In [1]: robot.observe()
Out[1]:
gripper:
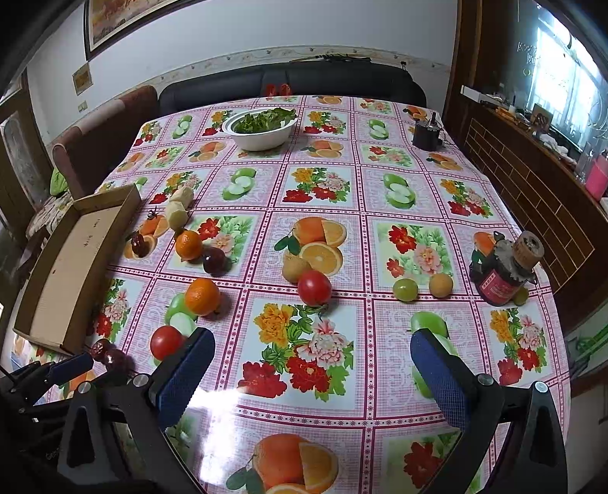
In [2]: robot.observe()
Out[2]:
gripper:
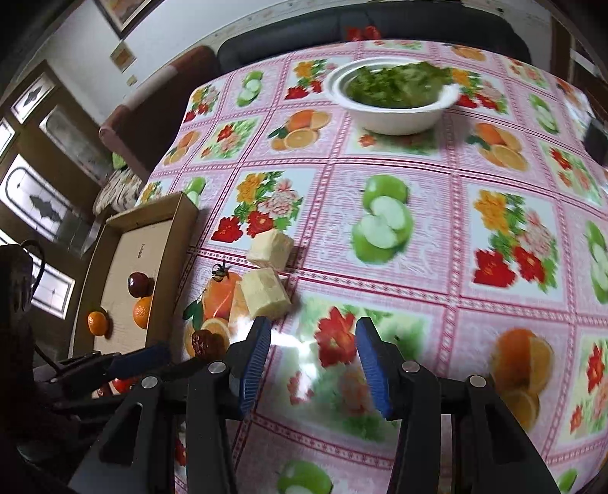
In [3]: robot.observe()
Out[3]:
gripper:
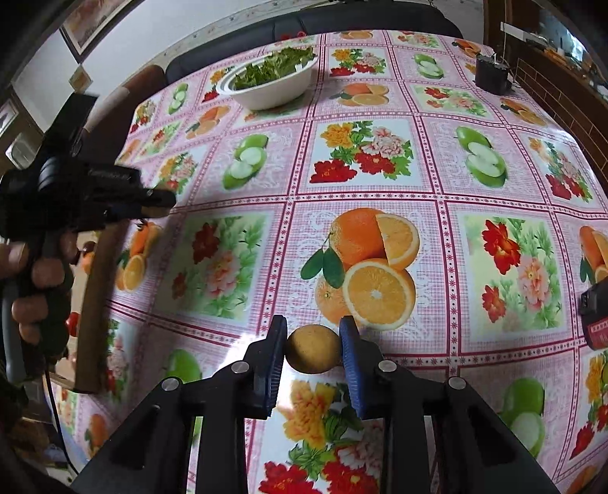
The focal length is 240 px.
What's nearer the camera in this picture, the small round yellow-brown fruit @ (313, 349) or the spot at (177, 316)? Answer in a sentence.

Comparing how far the small round yellow-brown fruit @ (313, 349) and the spot at (177, 316) are from the camera, the nearer is the small round yellow-brown fruit @ (313, 349).

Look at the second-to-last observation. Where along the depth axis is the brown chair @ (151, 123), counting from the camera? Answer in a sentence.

The range from the camera to the brown chair @ (151, 123) is 0.998 m.

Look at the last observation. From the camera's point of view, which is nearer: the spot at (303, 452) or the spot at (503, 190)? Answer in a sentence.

Between the spot at (303, 452) and the spot at (503, 190), the one more in the foreground is the spot at (303, 452).

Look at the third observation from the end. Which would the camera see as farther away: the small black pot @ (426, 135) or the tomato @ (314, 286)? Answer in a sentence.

Between the small black pot @ (426, 135) and the tomato @ (314, 286), the greater distance from the camera belongs to the small black pot.

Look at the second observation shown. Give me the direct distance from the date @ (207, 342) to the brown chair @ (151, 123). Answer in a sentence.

The date @ (207, 342) and the brown chair @ (151, 123) sit about 1.385 m from each other.

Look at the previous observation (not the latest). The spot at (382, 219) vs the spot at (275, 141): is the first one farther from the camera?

no

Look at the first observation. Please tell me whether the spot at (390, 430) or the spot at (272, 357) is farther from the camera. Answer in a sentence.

Of the spot at (390, 430) and the spot at (272, 357), the more distant from the viewpoint is the spot at (272, 357).

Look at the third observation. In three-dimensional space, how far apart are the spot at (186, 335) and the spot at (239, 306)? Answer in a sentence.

The real-world distance between the spot at (186, 335) and the spot at (239, 306) is approximately 0.054 m.

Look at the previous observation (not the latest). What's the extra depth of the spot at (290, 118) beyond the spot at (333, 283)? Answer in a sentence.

From the viewpoint, the spot at (290, 118) is farther than the spot at (333, 283) by approximately 0.126 m.

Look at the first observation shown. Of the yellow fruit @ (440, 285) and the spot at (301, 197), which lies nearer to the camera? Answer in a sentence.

In the depth comparison of the yellow fruit @ (440, 285) and the spot at (301, 197), the closer one is the yellow fruit @ (440, 285).

